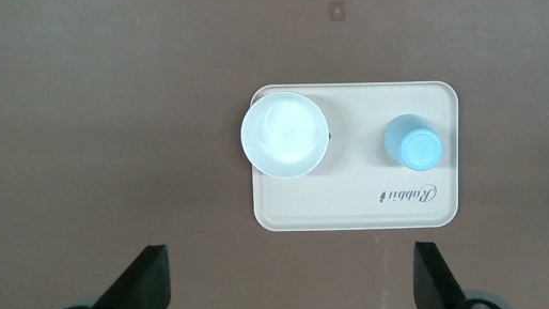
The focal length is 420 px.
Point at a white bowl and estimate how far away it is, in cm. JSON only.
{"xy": [284, 132], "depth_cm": 59.6}
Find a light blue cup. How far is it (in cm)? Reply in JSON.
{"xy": [412, 142], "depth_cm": 52.7}
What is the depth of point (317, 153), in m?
0.581
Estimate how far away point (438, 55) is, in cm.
61.1
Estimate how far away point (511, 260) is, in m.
0.631
